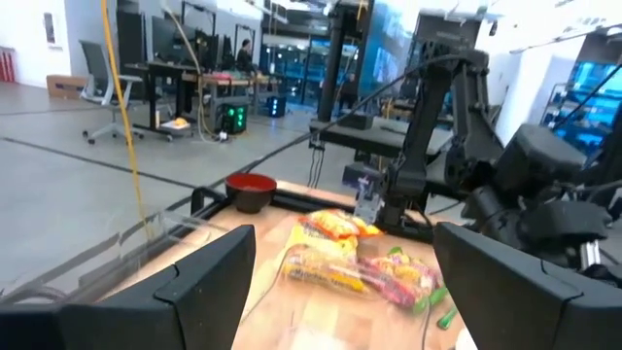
Compared with point <64, 336>, point <457, 333> is farther from the lens by 40 centimetres.
Compared with point <435, 92>, point <559, 87> is farther from the lens by 405 centimetres.
Compared with point <45, 156>, point <155, 90> is farther from the lens by 84 centimetres.
The distance from the camera to point <409, 333> is 42 centimetres.
